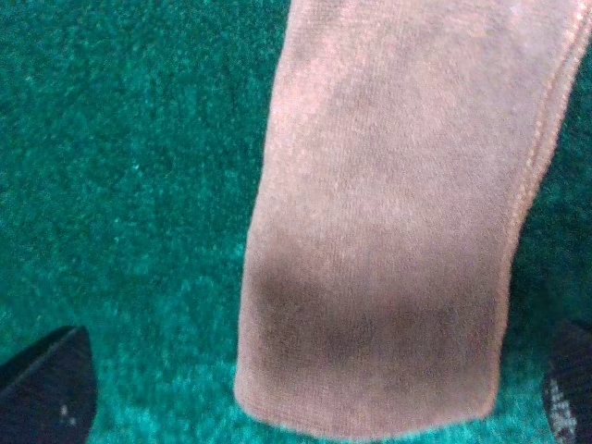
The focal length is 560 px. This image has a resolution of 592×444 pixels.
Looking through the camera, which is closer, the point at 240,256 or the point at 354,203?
the point at 354,203

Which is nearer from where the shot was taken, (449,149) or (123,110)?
(449,149)

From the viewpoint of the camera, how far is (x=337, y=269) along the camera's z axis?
0.18 meters

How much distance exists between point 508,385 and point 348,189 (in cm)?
11.5

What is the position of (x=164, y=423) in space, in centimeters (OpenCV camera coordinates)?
(-5.8, 8.4, 23.9)

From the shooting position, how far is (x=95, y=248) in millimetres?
217

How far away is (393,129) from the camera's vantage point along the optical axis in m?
0.17

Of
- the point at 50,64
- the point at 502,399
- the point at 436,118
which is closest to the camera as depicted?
the point at 436,118

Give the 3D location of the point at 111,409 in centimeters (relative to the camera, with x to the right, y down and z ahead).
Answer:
(-8.0, 7.7, 23.8)

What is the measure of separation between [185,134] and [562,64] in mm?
128

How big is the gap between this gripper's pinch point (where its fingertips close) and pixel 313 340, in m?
0.06

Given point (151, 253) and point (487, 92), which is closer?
point (487, 92)

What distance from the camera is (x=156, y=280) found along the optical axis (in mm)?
220

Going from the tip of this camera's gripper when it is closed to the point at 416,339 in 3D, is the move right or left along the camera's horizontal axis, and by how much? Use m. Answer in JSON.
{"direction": "right", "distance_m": 0.035}

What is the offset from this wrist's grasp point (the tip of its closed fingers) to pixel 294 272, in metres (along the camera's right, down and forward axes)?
(-0.006, -0.015, 0.061)

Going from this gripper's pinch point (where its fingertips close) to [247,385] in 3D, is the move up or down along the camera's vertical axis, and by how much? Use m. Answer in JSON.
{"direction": "down", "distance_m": 0.024}

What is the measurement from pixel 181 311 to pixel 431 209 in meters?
0.11

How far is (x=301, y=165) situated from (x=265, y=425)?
0.398ft

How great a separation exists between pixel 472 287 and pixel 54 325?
16.3 cm

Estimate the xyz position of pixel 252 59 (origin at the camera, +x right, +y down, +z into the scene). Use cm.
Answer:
(-1.7, -5.7, 19.4)

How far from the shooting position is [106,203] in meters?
0.21

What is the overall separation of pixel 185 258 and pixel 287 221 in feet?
0.18

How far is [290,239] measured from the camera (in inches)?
7.17

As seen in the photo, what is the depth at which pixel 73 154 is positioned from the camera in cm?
20.6

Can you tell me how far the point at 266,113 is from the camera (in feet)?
0.66

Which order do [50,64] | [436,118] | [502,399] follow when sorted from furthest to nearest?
[502,399] → [50,64] → [436,118]

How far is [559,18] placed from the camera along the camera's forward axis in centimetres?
16.6
